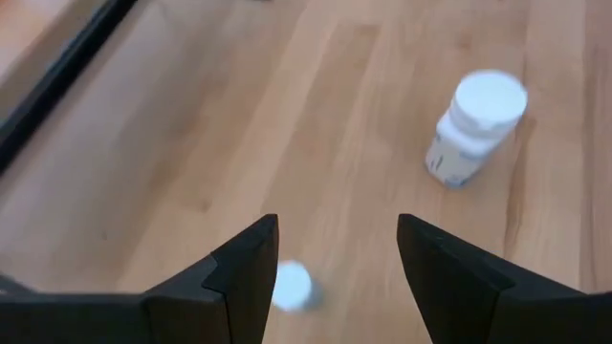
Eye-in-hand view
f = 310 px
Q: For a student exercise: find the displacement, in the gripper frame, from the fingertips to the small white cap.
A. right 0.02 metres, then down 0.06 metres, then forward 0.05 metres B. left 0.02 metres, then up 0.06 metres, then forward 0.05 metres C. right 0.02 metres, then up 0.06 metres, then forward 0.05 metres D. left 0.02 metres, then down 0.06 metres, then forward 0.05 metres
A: D.
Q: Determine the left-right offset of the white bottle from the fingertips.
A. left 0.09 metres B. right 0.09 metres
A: B.
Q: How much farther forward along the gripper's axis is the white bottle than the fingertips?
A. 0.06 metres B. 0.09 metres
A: B.
